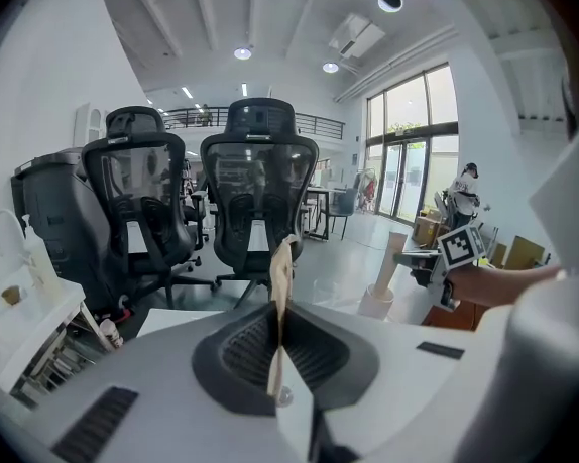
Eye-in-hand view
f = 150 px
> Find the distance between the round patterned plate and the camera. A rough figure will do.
I can't spot any round patterned plate.
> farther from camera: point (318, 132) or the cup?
That would be point (318, 132).
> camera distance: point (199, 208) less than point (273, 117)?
no
